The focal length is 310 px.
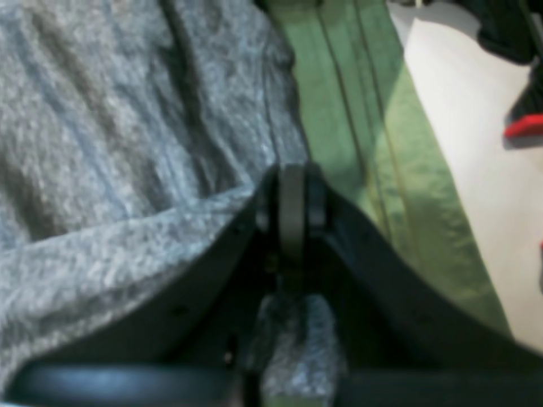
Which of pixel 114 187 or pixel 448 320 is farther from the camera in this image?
pixel 114 187

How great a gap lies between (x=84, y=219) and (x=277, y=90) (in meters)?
0.126

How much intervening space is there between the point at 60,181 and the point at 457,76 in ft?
0.844

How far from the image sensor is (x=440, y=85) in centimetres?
20.5

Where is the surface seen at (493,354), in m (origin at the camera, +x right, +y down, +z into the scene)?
(0.036, 0.025, 0.047)

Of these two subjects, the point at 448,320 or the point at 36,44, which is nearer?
the point at 448,320

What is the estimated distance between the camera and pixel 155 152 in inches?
7.04

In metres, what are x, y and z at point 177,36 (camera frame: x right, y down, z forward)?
(-0.056, -0.101, 0.193)

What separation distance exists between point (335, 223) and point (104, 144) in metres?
0.149

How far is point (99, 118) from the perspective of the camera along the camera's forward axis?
7.24 inches

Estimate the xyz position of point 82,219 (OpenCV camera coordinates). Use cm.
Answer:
(-9.7, 0.8, 16.8)

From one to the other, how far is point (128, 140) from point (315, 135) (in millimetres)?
105

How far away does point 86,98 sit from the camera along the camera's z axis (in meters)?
0.186

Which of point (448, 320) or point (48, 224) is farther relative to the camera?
point (48, 224)

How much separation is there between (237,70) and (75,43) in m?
0.096

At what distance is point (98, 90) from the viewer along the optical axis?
18.7 centimetres

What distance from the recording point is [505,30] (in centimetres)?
19.4

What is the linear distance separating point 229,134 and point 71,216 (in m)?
0.092

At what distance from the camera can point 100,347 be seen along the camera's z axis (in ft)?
0.174

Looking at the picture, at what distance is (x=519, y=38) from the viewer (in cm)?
19.3

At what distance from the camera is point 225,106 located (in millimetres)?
182
